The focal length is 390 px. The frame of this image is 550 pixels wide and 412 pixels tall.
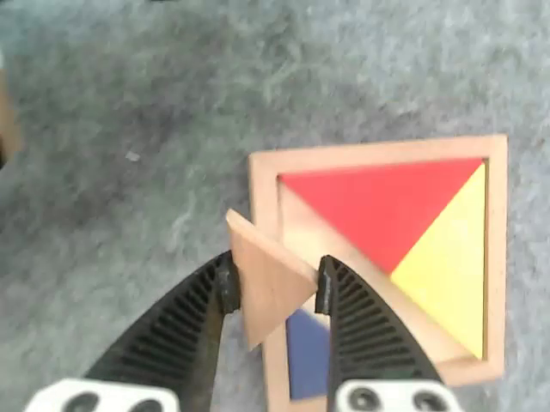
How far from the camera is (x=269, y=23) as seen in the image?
169 millimetres

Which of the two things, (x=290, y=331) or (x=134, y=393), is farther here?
(x=290, y=331)

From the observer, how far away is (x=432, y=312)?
0.192 metres

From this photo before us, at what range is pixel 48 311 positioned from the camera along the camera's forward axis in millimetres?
164

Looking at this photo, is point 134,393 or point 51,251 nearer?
point 134,393

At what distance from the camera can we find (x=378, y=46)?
0.182 metres

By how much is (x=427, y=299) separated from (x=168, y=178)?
0.135m

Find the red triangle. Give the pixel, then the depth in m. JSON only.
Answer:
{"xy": [369, 202], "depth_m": 0.177}

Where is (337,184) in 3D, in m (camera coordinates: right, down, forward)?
(0.030, -0.008, 0.173)

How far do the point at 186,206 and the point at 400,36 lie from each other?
4.99 inches

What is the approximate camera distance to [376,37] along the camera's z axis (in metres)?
0.181

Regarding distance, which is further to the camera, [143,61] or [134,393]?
[143,61]

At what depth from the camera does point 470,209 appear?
190 millimetres

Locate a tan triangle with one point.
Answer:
(268, 296)

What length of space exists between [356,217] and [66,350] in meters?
0.138

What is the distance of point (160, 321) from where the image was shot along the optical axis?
0.094 metres

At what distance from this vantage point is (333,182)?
17.2 centimetres

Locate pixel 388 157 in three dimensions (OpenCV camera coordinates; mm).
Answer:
(53, -20, 177)

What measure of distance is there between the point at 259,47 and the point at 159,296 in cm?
11.7
